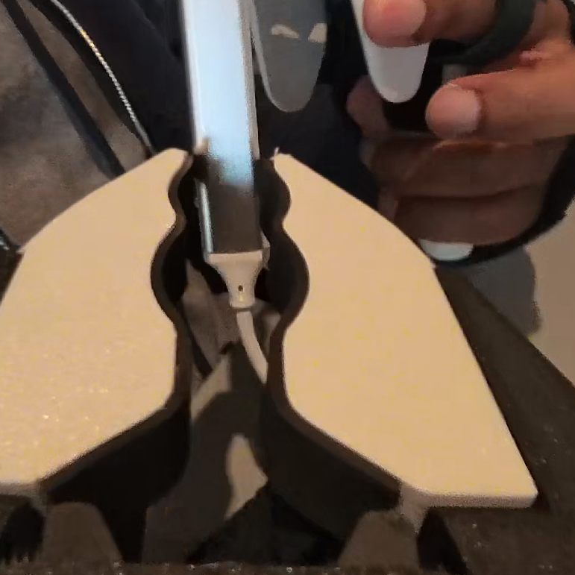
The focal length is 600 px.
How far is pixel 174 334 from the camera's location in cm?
8.2

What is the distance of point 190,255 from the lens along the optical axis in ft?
0.87

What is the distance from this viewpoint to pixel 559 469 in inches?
2.93

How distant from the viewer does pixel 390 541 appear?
0.213 ft

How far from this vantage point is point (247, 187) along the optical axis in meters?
0.14

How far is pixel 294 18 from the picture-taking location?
0.598 ft

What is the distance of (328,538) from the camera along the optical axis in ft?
0.66

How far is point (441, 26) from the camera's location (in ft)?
0.50

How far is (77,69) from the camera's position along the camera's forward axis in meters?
0.27
